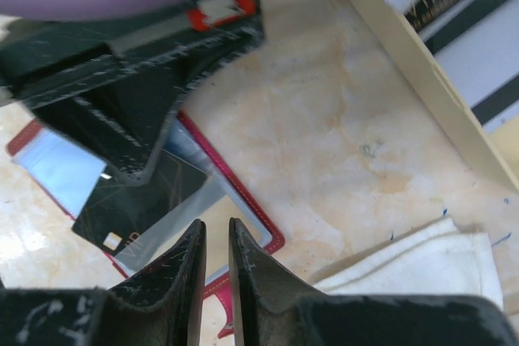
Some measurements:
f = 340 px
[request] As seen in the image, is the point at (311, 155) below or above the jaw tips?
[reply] Above.
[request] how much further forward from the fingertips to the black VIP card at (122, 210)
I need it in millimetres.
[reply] 44mm.
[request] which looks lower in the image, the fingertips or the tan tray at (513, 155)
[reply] The fingertips.
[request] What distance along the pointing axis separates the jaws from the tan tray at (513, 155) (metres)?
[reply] 0.055m.
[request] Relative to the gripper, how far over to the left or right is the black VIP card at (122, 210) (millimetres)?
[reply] Left by 62mm.
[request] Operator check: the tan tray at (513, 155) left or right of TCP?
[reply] Right.
